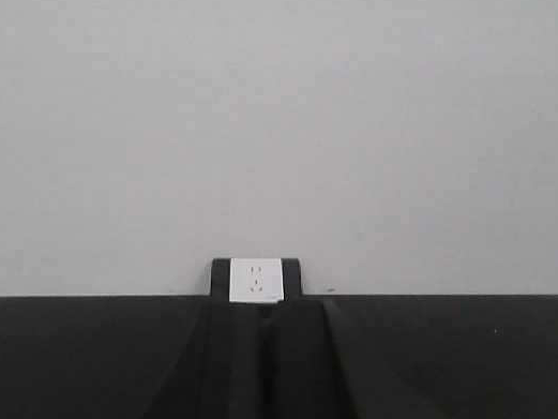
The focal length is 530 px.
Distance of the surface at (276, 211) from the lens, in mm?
872 millimeters.
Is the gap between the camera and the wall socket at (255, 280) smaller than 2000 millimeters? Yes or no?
Yes.
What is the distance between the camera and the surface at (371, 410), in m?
0.078 meters.
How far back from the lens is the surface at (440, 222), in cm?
89.0 centimeters.
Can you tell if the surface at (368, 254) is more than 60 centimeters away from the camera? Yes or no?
Yes.
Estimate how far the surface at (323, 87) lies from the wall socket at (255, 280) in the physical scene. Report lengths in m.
0.323 meters.
